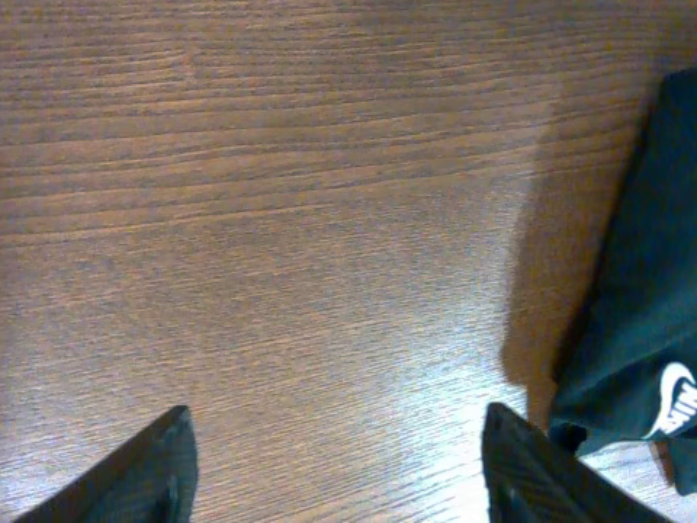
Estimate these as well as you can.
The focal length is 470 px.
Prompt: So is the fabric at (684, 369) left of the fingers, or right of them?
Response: right

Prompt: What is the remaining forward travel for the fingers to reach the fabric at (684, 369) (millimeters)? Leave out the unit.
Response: 98

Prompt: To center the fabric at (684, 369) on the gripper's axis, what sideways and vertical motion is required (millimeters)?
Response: right 155 and down 64

